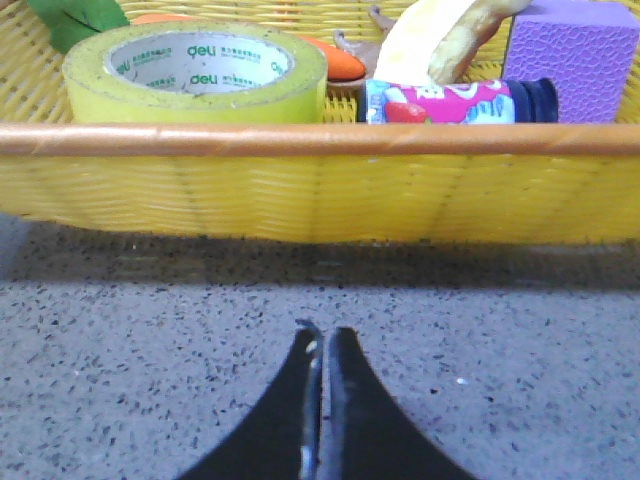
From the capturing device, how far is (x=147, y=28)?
0.799 ft

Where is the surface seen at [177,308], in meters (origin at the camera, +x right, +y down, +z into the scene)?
(-0.053, 0.029, 0.178)

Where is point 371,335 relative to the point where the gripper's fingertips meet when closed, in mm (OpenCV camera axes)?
(16, 5, 55)

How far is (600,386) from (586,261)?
0.211 ft

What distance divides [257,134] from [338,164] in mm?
25

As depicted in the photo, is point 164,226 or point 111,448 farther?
point 164,226

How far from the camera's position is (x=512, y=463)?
14.0 centimetres

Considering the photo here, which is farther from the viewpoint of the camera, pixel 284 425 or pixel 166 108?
pixel 166 108

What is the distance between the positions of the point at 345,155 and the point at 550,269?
11.5 cm

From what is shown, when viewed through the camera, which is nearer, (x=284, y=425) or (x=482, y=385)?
(x=284, y=425)

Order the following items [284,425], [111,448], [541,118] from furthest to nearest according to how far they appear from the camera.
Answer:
[541,118] > [111,448] > [284,425]

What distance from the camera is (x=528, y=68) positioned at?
267 millimetres

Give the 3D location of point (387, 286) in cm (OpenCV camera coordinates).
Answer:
(2.5, 2.2, 19.2)

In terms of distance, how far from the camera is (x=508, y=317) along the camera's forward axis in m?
0.18

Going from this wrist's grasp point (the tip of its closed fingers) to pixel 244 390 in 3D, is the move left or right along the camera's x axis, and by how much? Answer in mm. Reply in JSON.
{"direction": "left", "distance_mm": 25}

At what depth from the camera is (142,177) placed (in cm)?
15.1

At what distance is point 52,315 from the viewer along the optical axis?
0.17 meters

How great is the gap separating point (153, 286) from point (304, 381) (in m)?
0.12

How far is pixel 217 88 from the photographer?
26.6 cm

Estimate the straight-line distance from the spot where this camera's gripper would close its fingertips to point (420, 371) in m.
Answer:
0.06

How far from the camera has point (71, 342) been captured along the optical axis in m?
0.16

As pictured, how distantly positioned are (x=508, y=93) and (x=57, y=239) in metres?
0.20

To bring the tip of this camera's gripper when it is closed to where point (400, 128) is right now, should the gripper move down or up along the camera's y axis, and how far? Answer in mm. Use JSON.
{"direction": "up", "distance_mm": 60}

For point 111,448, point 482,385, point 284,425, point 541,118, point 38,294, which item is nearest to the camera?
point 284,425

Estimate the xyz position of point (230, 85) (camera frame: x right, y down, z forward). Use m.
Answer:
(-0.050, -0.078, 0.265)

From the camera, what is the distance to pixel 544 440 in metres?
0.14

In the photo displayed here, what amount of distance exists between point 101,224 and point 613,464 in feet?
0.62
